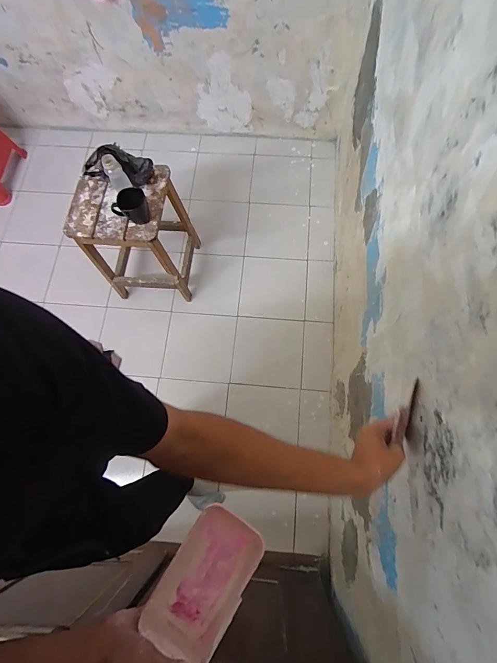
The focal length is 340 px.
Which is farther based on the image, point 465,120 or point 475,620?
point 465,120

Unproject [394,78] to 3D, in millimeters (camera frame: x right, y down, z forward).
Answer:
(358, -621, 801)

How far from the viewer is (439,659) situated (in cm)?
44.6

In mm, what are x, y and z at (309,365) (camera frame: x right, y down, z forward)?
(262, 143, 1433)

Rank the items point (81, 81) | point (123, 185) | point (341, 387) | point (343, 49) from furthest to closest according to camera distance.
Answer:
1. point (81, 81)
2. point (343, 49)
3. point (341, 387)
4. point (123, 185)

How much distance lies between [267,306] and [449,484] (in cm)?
113.8

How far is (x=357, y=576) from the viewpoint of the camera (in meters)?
0.869

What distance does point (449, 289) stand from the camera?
470mm

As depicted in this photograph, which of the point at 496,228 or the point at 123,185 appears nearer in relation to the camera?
the point at 496,228

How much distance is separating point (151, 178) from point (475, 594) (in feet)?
4.071

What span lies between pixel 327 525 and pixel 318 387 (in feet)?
1.666

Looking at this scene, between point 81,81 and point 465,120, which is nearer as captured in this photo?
point 465,120

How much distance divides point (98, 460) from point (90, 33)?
5.544 ft

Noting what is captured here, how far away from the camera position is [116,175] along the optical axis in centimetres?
102.7

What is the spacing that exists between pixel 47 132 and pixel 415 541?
242.1cm

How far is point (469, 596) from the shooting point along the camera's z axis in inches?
15.59

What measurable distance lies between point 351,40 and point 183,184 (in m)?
0.966

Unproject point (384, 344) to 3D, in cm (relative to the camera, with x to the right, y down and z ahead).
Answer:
(30.3, 2.9, 73.9)

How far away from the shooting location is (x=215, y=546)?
55.1 centimetres

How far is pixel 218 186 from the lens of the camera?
1734mm

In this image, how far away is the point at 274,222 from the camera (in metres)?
1.664

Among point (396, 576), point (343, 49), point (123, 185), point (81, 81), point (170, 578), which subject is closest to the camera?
point (170, 578)

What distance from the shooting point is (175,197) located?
1.264 metres
